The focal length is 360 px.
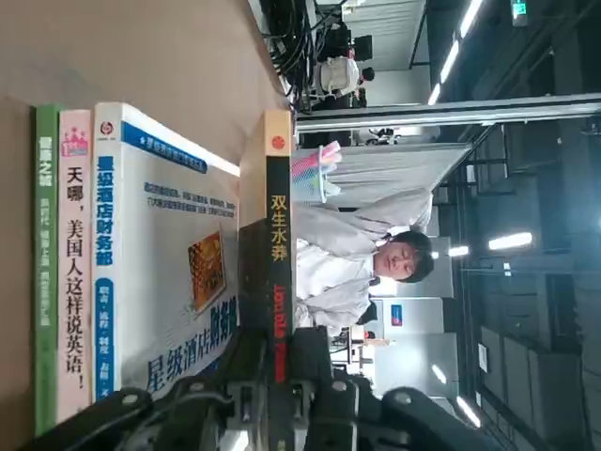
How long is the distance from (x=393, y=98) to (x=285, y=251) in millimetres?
6373

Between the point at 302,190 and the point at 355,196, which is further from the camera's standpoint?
the point at 355,196

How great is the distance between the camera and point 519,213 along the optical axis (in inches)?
180.10

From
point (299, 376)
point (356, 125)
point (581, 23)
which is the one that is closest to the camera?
point (299, 376)

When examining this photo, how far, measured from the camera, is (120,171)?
0.161 m

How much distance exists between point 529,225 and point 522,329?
1.443 meters

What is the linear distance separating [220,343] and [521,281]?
5316 mm

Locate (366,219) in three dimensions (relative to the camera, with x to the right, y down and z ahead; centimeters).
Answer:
(23.3, -3.7, 133.9)

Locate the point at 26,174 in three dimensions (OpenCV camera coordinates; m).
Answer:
(-0.126, -0.025, 0.165)

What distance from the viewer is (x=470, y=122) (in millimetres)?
830

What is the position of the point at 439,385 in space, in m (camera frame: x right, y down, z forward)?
(2.242, 2.568, 5.928)

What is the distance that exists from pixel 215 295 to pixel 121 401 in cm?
17.0

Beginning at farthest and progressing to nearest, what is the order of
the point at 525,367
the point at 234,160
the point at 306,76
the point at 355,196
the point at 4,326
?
the point at 355,196 > the point at 525,367 > the point at 306,76 > the point at 234,160 > the point at 4,326

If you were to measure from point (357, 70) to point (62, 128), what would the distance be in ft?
16.065

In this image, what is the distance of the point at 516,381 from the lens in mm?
4728

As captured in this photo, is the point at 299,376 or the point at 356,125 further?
the point at 356,125

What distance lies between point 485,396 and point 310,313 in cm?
562.2

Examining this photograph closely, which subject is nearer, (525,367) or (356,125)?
(356,125)

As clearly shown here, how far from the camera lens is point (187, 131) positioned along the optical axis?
0.325 meters

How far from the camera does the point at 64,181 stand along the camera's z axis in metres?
0.165

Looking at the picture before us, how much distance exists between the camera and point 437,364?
594.5cm

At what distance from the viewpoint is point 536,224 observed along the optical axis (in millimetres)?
4176

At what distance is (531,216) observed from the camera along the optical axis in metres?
4.275
